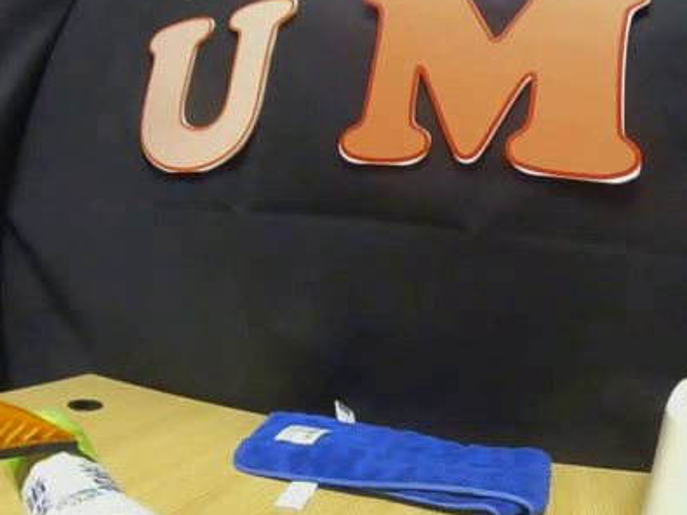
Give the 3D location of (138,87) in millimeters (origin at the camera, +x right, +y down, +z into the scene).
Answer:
(-346, -320, 834)

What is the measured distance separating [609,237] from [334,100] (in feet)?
1.22

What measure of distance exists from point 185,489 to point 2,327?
72.1 centimetres

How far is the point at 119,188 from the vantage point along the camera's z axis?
2.709 feet

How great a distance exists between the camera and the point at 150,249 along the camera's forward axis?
30.90 inches

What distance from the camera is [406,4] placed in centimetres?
63.0

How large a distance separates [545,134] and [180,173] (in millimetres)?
494

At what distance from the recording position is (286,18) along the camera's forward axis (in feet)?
2.34

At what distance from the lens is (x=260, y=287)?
69.7 cm

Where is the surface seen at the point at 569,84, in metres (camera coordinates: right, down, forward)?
(0.224, -0.215, 0.524)

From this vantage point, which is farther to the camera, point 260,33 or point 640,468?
point 260,33

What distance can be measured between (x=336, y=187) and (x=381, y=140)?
0.08 metres

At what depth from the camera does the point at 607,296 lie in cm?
50.4

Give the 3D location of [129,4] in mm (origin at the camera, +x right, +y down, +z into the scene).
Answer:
(-429, -550, 900)

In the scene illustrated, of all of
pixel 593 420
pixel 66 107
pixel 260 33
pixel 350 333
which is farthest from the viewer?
pixel 66 107

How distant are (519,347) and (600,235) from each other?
0.16m

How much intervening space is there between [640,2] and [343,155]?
39.6cm

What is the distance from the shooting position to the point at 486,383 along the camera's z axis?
0.57 m

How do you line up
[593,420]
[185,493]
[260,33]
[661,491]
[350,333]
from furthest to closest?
[260,33], [350,333], [593,420], [185,493], [661,491]

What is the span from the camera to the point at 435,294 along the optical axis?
23.33 inches

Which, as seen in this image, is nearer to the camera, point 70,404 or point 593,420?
point 593,420

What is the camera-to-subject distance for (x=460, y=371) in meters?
0.58
